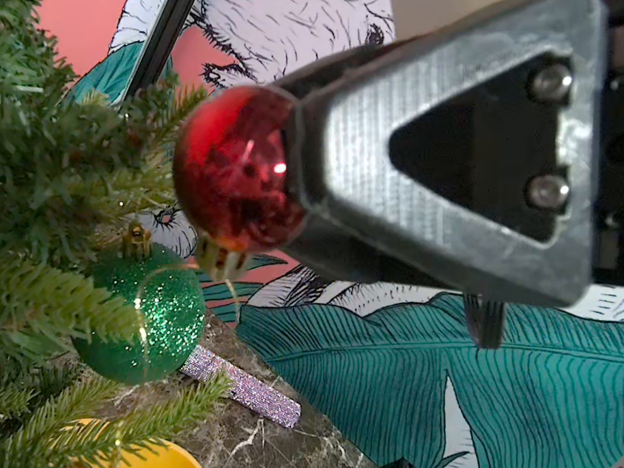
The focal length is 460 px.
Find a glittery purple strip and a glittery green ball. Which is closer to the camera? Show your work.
Glittery purple strip: pixel (256, 396), depth ≈ 64.2 cm
Glittery green ball: pixel (151, 279), depth ≈ 18.2 cm
Compare the depths: 18.2 < 64.2
Closer: glittery green ball
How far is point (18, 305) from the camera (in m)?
0.14
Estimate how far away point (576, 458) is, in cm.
65.8
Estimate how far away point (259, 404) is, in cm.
64.4
